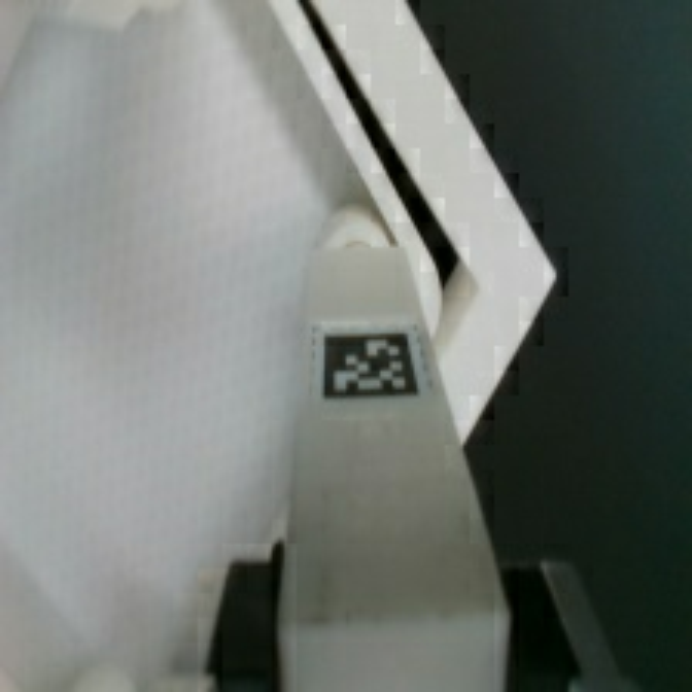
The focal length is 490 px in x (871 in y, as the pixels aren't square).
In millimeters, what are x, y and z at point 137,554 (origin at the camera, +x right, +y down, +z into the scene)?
(-94, 53, 217)

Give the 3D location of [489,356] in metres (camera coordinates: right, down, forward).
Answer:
(0.052, 0.003, 0.182)

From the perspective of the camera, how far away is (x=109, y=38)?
18.5cm

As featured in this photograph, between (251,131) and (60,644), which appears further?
(60,644)

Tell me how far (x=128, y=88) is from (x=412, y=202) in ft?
0.370

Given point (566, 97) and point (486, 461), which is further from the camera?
point (486, 461)

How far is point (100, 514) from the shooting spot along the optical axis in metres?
0.213

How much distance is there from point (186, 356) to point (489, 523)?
5.53 inches

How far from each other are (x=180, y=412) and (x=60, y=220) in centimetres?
6.3

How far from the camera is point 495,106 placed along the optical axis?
194 mm

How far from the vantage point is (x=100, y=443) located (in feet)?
0.685

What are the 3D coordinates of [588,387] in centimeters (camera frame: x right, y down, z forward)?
(10.4, 1.2, 21.5)

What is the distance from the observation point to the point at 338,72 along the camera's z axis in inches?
7.32

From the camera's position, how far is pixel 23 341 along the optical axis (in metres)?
0.201

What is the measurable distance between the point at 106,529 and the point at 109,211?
7.9 cm

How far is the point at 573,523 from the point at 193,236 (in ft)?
0.600

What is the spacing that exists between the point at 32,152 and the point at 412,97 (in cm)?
14.7

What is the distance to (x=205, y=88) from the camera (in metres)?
0.189

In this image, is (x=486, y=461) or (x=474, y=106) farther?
(x=486, y=461)

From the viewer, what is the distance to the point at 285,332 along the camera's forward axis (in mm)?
205

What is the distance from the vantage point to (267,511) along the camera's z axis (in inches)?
8.49
